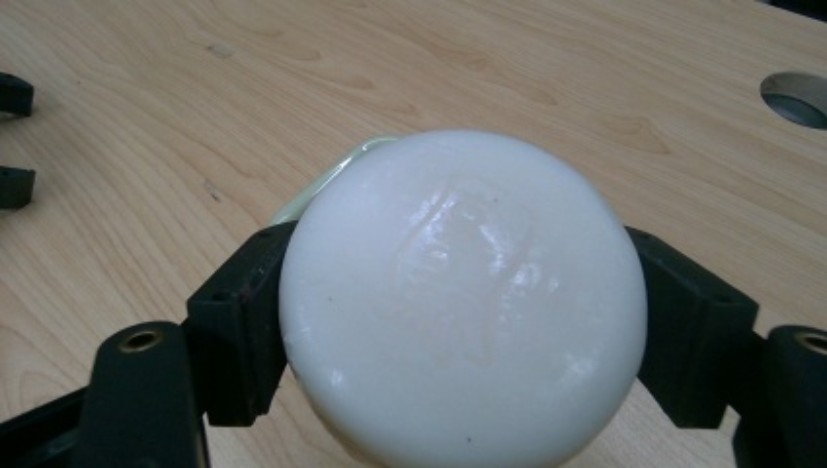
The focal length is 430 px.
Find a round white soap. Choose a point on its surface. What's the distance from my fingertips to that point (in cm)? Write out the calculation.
Where the fingertips would meet: pixel (446, 258), depth ~ 11.2 cm
Round white soap: pixel (463, 295), depth ~ 6.6 cm
Forward = object depth - fingertip depth = 6.6 - 11.2 = -4.6 cm
Right of the fingertips ~ -0.1 cm
Down from the fingertips ~ 0.3 cm
Total distance = sqrt(forward**2 + right**2 + down**2) = sqrt((-4.6)**2 + (-0.1)**2 + 0.3**2) = 4.6 cm
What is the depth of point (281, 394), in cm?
16.9
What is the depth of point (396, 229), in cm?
7.1
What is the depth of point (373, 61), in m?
0.279
